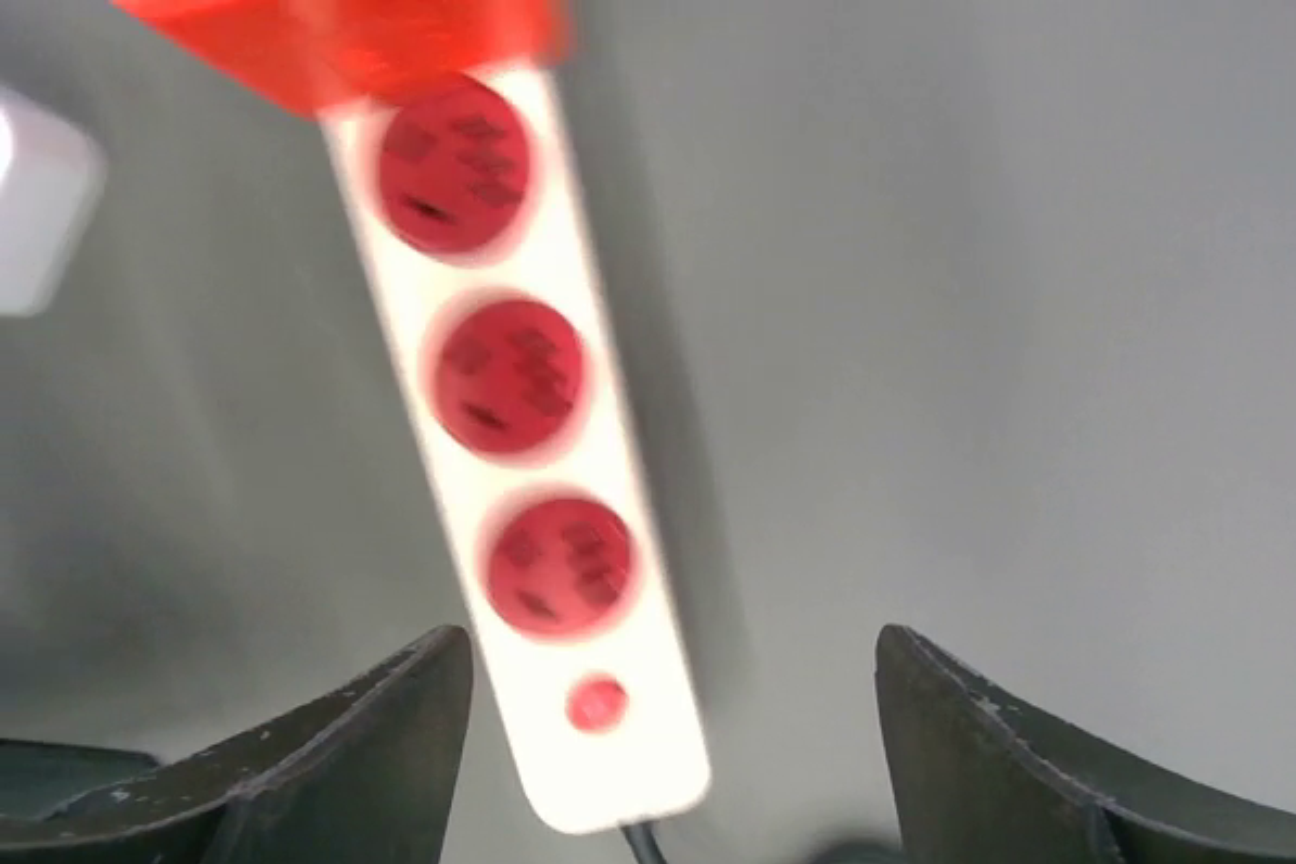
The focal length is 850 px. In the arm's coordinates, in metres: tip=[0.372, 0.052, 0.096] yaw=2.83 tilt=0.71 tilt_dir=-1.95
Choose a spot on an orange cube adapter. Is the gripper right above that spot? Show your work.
Orange cube adapter: at (300, 66)
Going straight down, the gripper lands at: (664, 577)
Error right in the picture ≈ -0.066 m
Error up in the picture ≈ 0.100 m
Picture right, in the arm's axes = (cos(yaw), sin(yaw)) = (cos(2.83), sin(2.83)) = (-0.952, 0.307)
Picture up, in the arm's axes = (-sin(yaw), cos(yaw)) = (-0.307, -0.952)
Move = error right * picture right + error up * picture up = -0.066 * (-0.952, 0.307) + 0.100 * (-0.307, -0.952) = (0.032, -0.115) m
New position = tip + move = (0.372, 0.052) + (0.032, -0.115) = (0.404, -0.063) m
Distance to move = sqrt(0.032^2 + (-0.115)^2) = 0.119 m
Lined up (within 0.02 m)? 0.119 >= 0.02, so no
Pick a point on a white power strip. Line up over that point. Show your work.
White power strip: at (461, 185)
Going straight down, the gripper lands at: (664, 577)
Error right in the picture ≈ -0.042 m
Error up in the picture ≈ 0.085 m
Picture right, in the arm's axes = (cos(yaw), sin(yaw)) = (cos(2.83), sin(2.83)) = (-0.952, 0.307)
Picture up, in the arm's axes = (-sin(yaw), cos(yaw)) = (-0.307, -0.952)
Move = error right * picture right + error up * picture up = -0.042 * (-0.952, 0.307) + 0.085 * (-0.307, -0.952) = (0.014, -0.094) m
New position = tip + move = (0.372, 0.052) + (0.014, -0.094) = (0.386, -0.042) m
Distance to move = sqrt(0.014^2 + (-0.094)^2) = 0.095 m
Lined up to begin with (within 0.02 m)? 0.095 >= 0.02, so no
